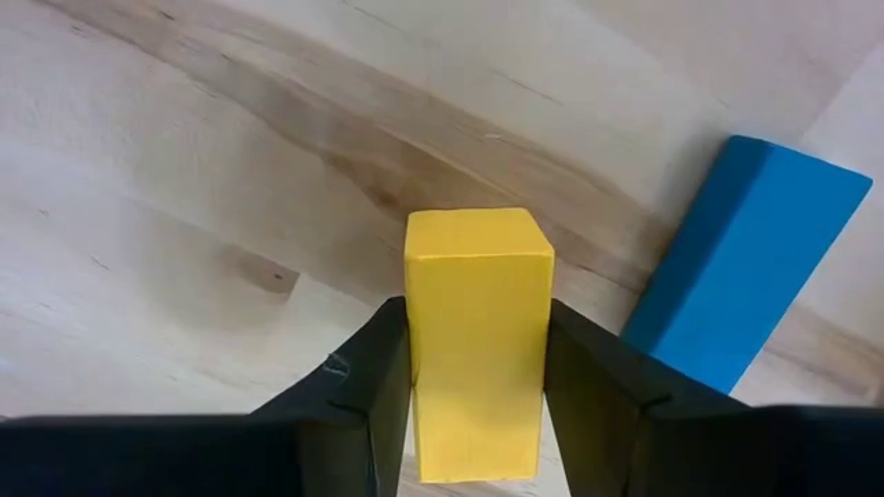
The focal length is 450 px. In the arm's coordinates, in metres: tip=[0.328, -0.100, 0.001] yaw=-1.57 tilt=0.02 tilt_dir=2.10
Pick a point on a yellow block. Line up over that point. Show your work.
Yellow block: at (475, 344)
Going straight down, the gripper lands at: (484, 322)
Offset right in the picture ≈ -0.003 m
Offset up in the picture ≈ 0.003 m
Picture right, in the arm's axes = (cos(yaw), sin(yaw)) = (cos(-1.57), sin(-1.57)) = (0.001, -1.000)
Picture up, in the arm's axes = (-sin(yaw), cos(yaw)) = (1.000, 0.001)
Move = offset right × picture right + offset up × picture up = -0.003 × (0.001, -1.000) + 0.003 × (1.000, 0.001) = (0.003, 0.003) m
Goal = tip + move = (0.328, -0.100) + (0.003, 0.003) = (0.331, -0.097) m
Length of the move = √(0.003² + 0.003²) = 0.004 m
Lined up before moving (within 0.02 m)? 0.004 < 0.02, so yes
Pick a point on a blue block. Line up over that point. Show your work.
Blue block: at (747, 276)
Going straight down, the gripper lands at: (484, 322)
Offset right in the picture ≈ 0.063 m
Offset up in the picture ≈ 0.012 m
Picture right, in the arm's axes = (cos(yaw), sin(yaw)) = (cos(-1.57), sin(-1.57)) = (0.001, -1.000)
Picture up, in the arm's axes = (-sin(yaw), cos(yaw)) = (1.000, 0.001)
Move = offset right × picture right + offset up × picture up = 0.063 × (0.001, -1.000) + 0.012 × (1.000, 0.001) = (0.012, -0.063) m
Goal = tip + move = (0.328, -0.100) + (0.012, -0.063) = (0.340, -0.163) m
Length of the move = √(0.012² + (-0.063)²) = 0.064 m
Lined up before moving (within 0.02 m)? 0.064 ≥ 0.02, so no
